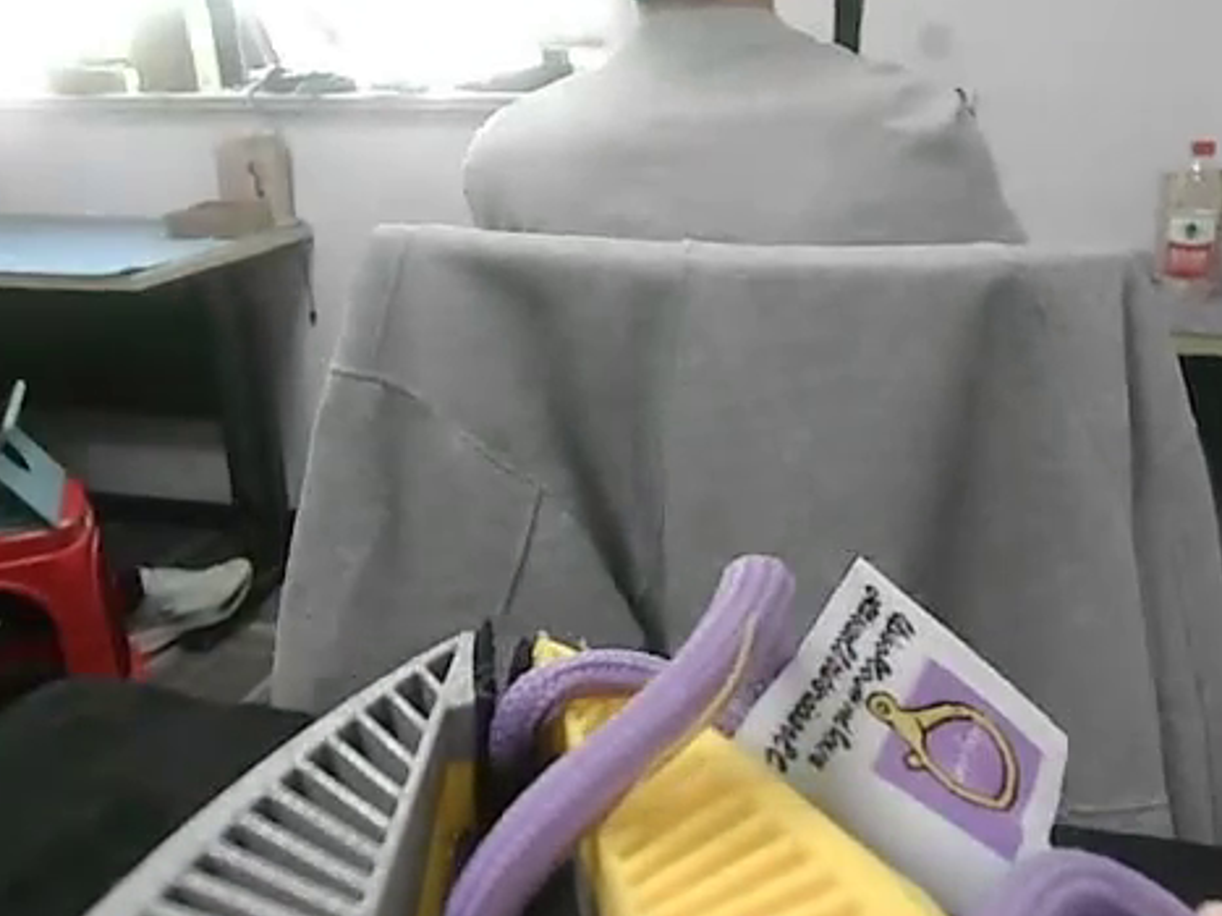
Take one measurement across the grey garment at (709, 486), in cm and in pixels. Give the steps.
True size ~ 55.0 cm
Edges: (315, 433), (1217, 555)
Size in pixels = sqrt((1217 - 315)**2 + (555 - 433)**2) = 910 px
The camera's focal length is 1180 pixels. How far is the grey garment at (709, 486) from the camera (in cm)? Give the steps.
Depth = focal length * true size / size in pixels = 1180 * 55.0 / 910 = 71.3 cm
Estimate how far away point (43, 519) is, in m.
1.895
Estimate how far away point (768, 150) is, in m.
0.790
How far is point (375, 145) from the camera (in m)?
2.385
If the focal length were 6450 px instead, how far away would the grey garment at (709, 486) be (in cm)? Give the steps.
Depth = focal length * true size / size in pixels = 6450 * 55.0 / 910 = 389.8 cm
